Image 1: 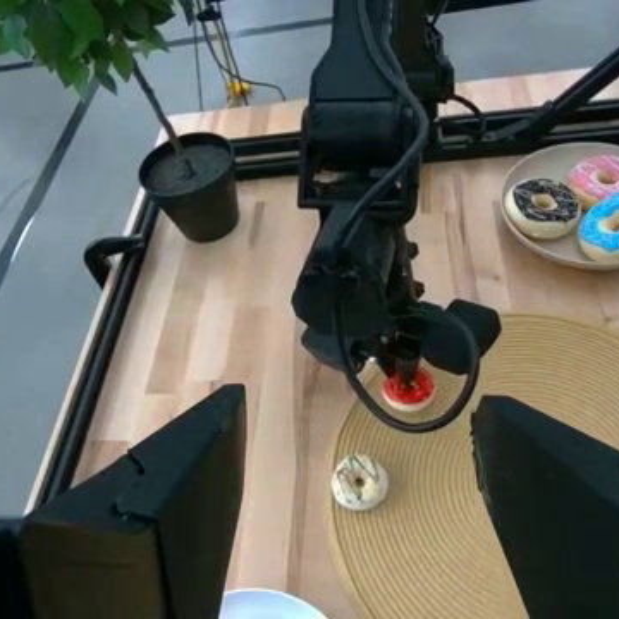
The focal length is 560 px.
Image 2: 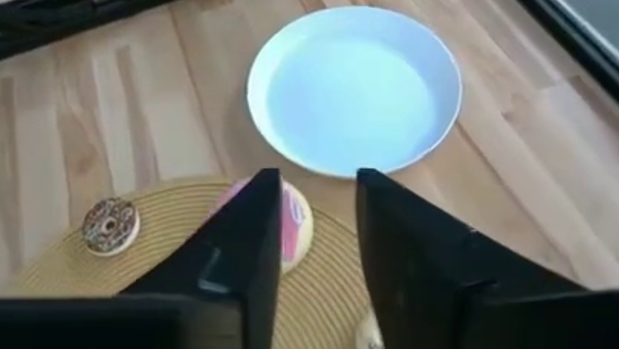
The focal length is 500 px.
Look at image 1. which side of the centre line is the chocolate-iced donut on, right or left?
Right
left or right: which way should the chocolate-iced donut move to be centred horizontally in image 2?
Right
